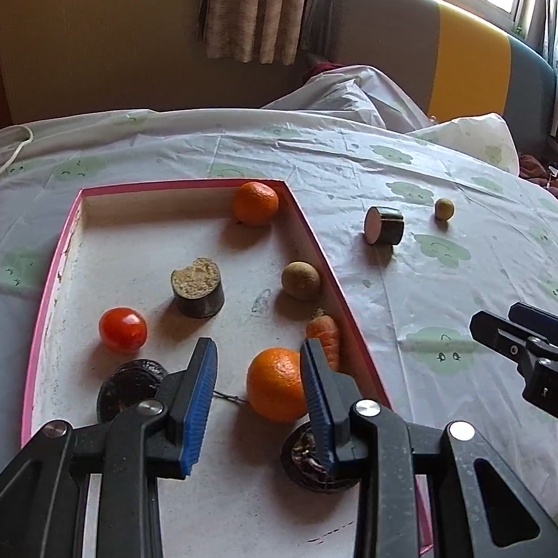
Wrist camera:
I want to know how far the tomato is from the camera.
about 16.9 cm
I want to know how far the pink-rimmed tray is from the camera.
about 18.2 cm
I want to know how far the large orange is from the camera.
about 14.8 cm
I want to know how far the small brown round fruit is from the camera.
about 21.6 cm
I want to know how far the cut dark cylinder is from the camera.
about 19.6 cm
check: width of the small brown round fruit < 1 cm?
no
Taking depth into account, what's the distance between the pink-rimmed tray at (53, 274) and the small brown round fruit at (302, 280)?
about 16.9 cm
